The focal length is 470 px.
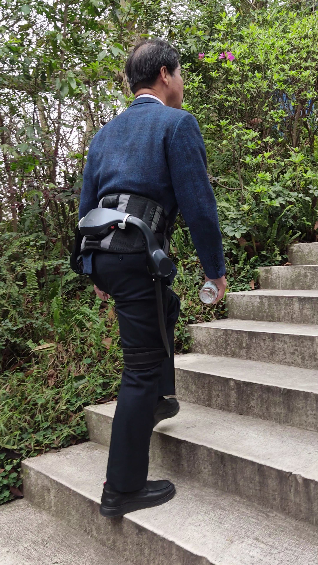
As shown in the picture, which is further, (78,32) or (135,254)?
(78,32)

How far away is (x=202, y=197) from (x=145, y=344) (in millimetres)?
649

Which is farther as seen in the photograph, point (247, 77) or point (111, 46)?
point (247, 77)

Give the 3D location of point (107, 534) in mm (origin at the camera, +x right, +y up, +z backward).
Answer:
(-242, -1180, -2186)

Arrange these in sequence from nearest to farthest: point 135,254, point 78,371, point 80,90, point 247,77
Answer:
point 135,254
point 78,371
point 80,90
point 247,77

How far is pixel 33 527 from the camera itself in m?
2.42

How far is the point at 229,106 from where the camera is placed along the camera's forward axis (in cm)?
478

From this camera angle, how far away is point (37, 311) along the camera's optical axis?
3688 millimetres

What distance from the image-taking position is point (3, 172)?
417cm

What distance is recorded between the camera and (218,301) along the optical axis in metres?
3.93

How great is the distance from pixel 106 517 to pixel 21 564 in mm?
453

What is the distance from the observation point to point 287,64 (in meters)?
4.61

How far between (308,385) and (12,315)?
224 cm

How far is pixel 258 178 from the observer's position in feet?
14.2

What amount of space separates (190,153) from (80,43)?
284cm

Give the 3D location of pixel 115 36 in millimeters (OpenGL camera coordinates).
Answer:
(-436, 2496, -4742)

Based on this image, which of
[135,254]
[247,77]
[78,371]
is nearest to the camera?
[135,254]

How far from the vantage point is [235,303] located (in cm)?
377

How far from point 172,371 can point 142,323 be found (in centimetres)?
62

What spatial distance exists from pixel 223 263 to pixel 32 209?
2.69 metres

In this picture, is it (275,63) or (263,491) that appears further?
(275,63)

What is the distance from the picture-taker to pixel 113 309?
12.5 ft

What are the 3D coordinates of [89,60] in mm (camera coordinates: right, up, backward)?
(-609, 1949, -4105)
